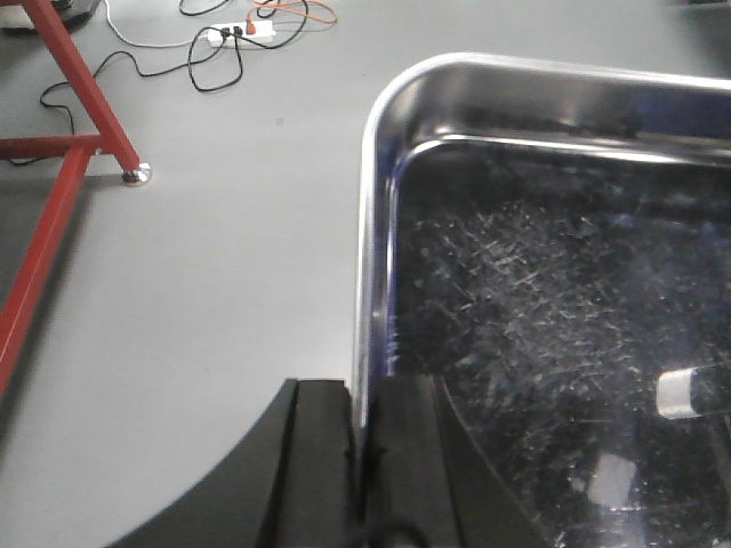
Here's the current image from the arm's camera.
depth order point (661, 89) vs point (65, 498) - farther:
Point (65, 498)
3D dist point (363, 199) to point (509, 321):
3 inches
sensor-to-point (363, 199) distance:
8 inches
viewer distance to point (455, 371):
8 inches
point (75, 412) depth value:
47 inches
depth at point (394, 182):
9 inches
